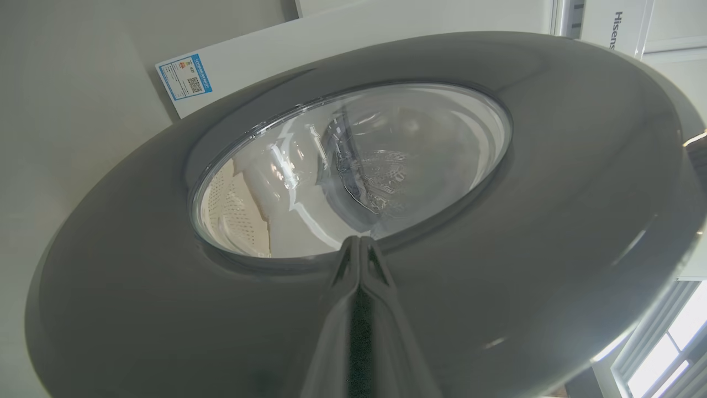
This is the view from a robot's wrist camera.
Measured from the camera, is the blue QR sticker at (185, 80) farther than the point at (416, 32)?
Yes
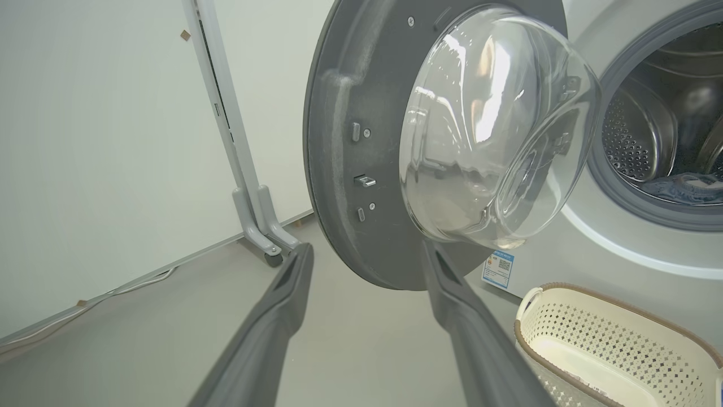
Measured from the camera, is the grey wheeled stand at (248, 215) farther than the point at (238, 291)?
Yes
